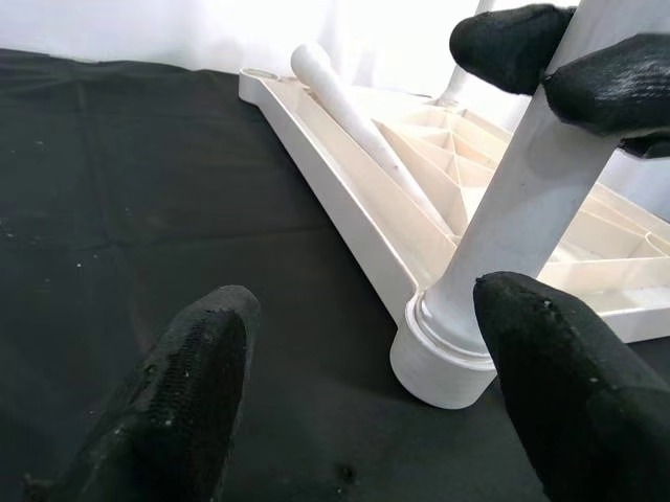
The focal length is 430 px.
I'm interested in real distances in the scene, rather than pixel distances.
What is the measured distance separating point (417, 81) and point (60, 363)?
76.0cm

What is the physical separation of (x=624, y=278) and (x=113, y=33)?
24.88 inches

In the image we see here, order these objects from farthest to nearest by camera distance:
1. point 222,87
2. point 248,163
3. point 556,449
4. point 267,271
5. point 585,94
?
point 222,87 → point 248,163 → point 267,271 → point 585,94 → point 556,449

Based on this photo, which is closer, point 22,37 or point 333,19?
point 22,37

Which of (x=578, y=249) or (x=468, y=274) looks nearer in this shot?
(x=468, y=274)

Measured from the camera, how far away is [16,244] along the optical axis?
25.2 cm

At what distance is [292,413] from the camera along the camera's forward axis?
0.202 metres

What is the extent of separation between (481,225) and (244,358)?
12.6 centimetres

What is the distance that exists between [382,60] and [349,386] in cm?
66.2

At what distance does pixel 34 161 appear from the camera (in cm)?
33.3

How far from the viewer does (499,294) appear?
3.55 inches

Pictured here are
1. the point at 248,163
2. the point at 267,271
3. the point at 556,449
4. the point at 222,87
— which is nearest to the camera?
the point at 556,449

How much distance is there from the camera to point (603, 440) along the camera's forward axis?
5.9 cm

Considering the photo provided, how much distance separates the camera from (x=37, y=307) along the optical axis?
21.8 centimetres

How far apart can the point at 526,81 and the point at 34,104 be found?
1.515 feet

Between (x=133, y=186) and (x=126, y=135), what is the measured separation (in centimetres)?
10.2

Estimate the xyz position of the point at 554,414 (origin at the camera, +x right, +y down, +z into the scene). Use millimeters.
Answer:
(35, 26, 69)

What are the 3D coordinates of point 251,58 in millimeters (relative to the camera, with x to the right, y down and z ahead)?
(-130, -294, 643)

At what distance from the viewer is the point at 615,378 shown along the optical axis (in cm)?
6.0

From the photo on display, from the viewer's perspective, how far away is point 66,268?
0.246 m

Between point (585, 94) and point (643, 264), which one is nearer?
point (585, 94)

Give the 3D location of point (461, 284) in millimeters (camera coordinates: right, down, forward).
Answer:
(55, 15, 192)

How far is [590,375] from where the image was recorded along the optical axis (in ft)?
0.202
